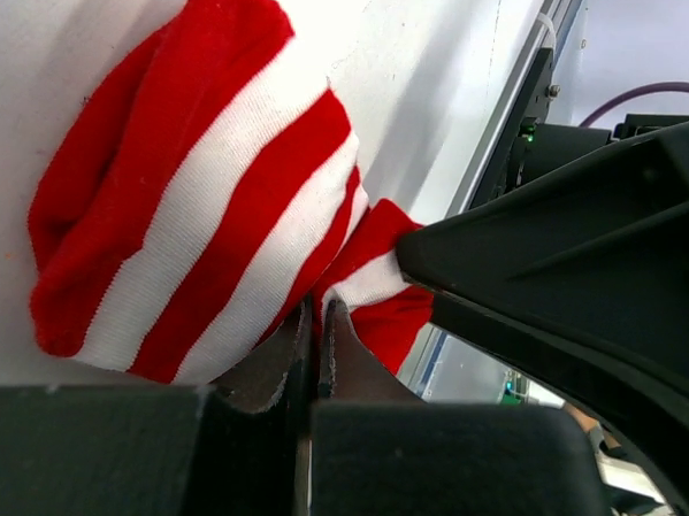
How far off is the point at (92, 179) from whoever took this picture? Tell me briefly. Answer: 2.9 inches or so.
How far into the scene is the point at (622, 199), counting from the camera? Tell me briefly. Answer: 5.0 inches or so.
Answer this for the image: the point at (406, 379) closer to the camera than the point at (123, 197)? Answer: No.
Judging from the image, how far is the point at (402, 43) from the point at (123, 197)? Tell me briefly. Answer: 5.3 inches
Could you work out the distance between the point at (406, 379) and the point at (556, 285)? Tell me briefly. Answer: approx 6.6 inches
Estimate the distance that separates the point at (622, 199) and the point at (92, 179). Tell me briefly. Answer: Just about 5.2 inches.
